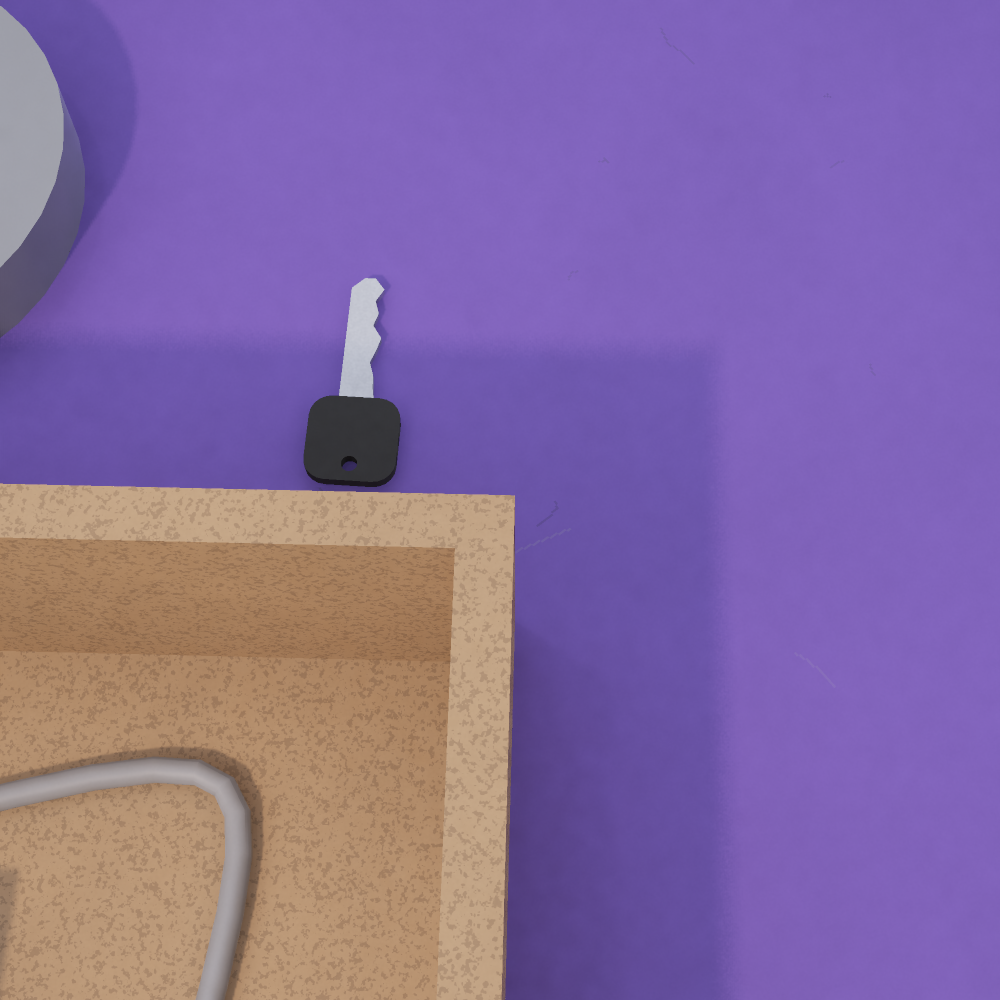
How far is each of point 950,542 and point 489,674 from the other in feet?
0.47

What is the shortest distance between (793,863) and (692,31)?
0.743 ft

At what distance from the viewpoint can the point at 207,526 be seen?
34.8 cm

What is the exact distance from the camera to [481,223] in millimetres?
461

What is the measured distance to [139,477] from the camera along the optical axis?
434mm

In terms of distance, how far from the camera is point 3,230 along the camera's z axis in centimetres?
43.4

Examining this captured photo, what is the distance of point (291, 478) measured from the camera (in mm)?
434

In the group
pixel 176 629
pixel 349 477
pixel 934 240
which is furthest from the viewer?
pixel 934 240

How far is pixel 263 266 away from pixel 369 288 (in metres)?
0.03

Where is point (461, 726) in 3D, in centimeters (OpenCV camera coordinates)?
(-0.7, 4.2, 33.2)

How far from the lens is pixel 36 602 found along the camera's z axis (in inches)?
15.03

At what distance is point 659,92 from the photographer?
47.7 centimetres

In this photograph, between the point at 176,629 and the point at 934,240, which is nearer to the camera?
the point at 176,629

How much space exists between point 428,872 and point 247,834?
0.04 metres

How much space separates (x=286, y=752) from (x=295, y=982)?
5.1 centimetres

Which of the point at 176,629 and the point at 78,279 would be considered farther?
the point at 78,279

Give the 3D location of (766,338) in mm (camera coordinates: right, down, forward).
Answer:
(67, -41, 448)

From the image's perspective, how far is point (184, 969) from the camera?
1.264 ft

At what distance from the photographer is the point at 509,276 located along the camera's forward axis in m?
0.46

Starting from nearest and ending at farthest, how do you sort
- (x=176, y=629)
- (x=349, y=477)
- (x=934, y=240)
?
1. (x=176, y=629)
2. (x=349, y=477)
3. (x=934, y=240)

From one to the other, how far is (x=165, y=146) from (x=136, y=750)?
0.541 ft

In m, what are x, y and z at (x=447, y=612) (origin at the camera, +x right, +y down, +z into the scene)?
(-0.011, 0.024, 0.380)
